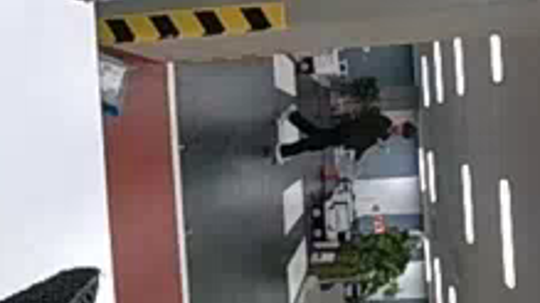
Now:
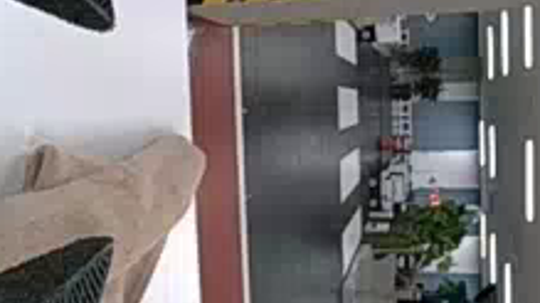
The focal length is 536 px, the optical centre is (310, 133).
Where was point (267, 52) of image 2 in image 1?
[204, 87]
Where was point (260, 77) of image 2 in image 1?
[197, 112]
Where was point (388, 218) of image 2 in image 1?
[333, 247]
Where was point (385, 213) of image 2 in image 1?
[331, 242]
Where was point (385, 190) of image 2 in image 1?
[330, 220]
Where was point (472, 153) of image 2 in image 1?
[413, 180]
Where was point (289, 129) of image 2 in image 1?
[229, 163]
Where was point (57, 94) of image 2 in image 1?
out of view
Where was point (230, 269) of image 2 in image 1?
out of view
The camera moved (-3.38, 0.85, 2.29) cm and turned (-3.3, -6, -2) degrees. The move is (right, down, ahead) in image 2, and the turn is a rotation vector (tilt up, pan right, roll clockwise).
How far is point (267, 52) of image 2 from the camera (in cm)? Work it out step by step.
In image 1: (204, 87)
Lens distortion: small
Corrected for the turn = (204, 87) rotated by (3.3, 6, 2) degrees = (263, 54)
Disparity in x = 263 - 267 = -4 px, too small to triangulate
Estimated depth ~ 381.2 cm
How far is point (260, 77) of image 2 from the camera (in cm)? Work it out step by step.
In image 1: (197, 112)
Lens distortion: small
Corrected for the turn = (197, 112) rotated by (3.3, 6, 2) degrees = (256, 79)
Disparity in x = 256 - 260 = -4 px, too small to triangulate
Estimated depth ~ 362.4 cm
